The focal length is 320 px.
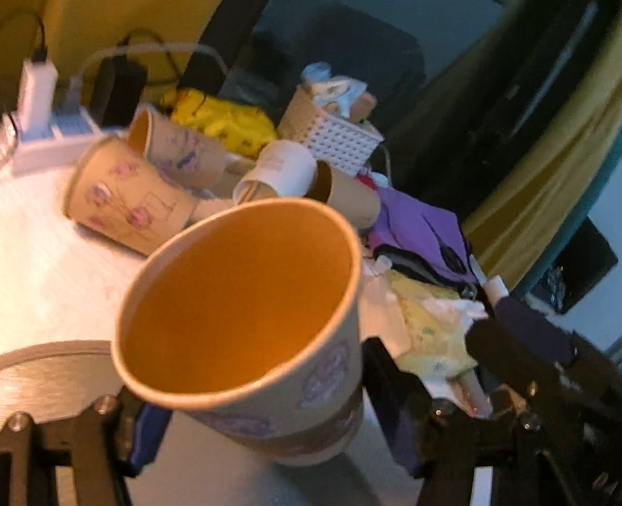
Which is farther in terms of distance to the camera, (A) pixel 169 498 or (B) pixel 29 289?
(B) pixel 29 289

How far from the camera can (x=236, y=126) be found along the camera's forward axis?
0.320m

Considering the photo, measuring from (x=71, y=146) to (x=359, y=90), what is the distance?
0.327 m

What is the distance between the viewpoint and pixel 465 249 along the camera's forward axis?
1.631 feet

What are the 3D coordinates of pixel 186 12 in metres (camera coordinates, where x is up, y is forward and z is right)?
(0.246, 0.240, -0.116)

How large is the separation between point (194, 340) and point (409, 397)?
72 mm

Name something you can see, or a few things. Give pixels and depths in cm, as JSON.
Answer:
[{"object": "cup", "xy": [243, 322], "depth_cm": 11.9}]

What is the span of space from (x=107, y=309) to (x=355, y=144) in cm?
31.5

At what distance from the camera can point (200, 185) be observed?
27.9 cm

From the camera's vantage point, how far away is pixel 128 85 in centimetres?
23.1

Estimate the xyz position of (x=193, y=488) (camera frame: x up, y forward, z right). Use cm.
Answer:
(-12.4, 12.6, -5.7)

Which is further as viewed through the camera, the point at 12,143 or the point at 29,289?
the point at 12,143

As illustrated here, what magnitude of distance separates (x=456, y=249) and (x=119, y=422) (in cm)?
50.6

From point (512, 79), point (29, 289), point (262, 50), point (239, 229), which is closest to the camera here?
point (239, 229)

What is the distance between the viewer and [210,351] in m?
0.109

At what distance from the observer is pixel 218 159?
0.916 ft

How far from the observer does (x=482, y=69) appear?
2.540ft

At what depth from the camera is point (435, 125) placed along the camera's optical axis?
889 millimetres
